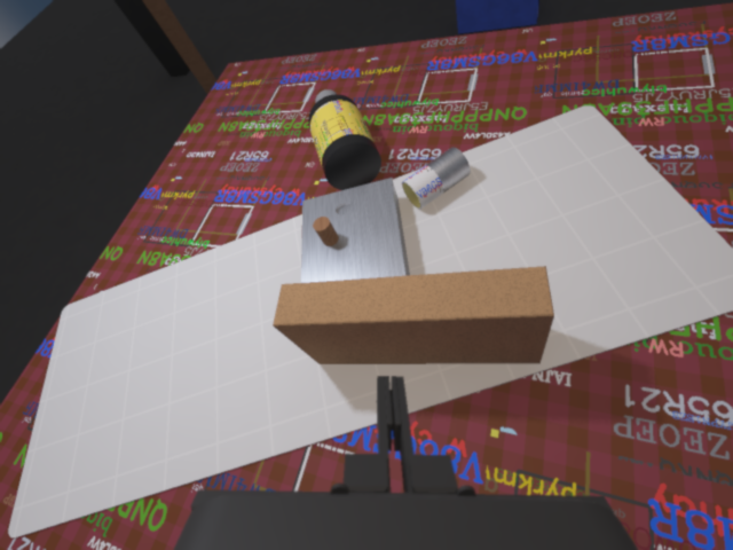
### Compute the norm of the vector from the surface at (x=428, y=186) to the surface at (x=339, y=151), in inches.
4 in

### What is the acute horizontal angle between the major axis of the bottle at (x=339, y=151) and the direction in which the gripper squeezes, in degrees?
73 degrees

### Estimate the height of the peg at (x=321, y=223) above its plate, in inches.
1 in

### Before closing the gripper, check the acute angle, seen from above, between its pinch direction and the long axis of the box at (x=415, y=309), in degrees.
4 degrees

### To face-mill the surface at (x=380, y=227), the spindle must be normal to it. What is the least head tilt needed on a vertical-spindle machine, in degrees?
0 degrees

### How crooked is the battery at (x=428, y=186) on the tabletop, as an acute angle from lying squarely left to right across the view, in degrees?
32 degrees

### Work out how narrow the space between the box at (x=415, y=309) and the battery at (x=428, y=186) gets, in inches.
5 in

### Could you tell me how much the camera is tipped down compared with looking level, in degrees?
55 degrees

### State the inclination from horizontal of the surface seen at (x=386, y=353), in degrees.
90 degrees

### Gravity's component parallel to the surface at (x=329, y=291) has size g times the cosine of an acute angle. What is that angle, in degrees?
90 degrees

